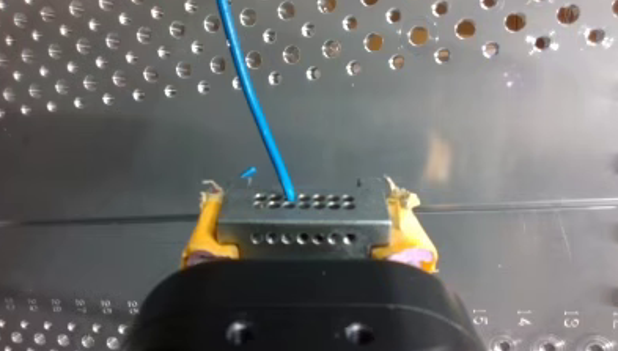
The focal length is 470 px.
The grey metal connector at (x=301, y=219) is how far from the camera (cm)? Just the number.
11.6
The spot at (x=441, y=336) is how far from the camera (cm)? Just the number.
7.4
The spot at (x=436, y=117) is how far from the camera (cm)? Just the number.
23.5
